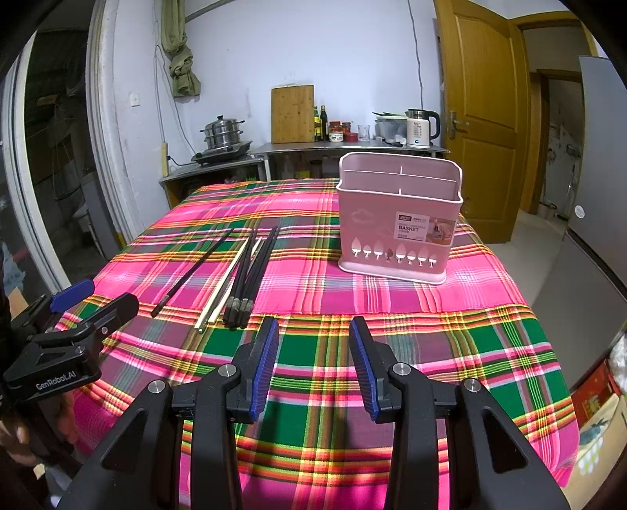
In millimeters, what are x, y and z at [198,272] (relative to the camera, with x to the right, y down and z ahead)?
(-171, 13, 340)

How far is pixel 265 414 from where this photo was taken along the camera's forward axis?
16.3cm

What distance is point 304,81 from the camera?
1354mm

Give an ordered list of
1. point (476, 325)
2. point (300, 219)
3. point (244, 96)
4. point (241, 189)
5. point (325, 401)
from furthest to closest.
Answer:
point (244, 96) > point (241, 189) > point (300, 219) > point (476, 325) > point (325, 401)

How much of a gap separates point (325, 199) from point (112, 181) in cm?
129.6

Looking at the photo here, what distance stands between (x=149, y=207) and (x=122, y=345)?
4.547 ft

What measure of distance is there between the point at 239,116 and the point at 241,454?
6.276 ft

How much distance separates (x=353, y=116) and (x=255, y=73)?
31.38 inches

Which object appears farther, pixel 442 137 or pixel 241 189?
pixel 442 137

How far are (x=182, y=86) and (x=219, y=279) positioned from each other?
5.940 feet

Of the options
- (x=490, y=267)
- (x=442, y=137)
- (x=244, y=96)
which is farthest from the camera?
(x=244, y=96)

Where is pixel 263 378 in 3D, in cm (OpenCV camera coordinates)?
(-1.8, 4.2, 8.1)

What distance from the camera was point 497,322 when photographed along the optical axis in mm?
204

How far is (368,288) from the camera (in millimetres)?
280

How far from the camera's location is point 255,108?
147.6 centimetres

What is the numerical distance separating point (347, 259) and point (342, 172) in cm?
11.1

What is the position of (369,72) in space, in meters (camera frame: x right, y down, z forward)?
(0.412, -1.353, 1.280)

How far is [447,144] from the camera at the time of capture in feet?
3.989

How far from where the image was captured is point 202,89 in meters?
1.357

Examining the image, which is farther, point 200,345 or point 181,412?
point 200,345

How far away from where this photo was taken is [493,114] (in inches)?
40.82

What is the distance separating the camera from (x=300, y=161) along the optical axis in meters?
1.577

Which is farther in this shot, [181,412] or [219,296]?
[219,296]
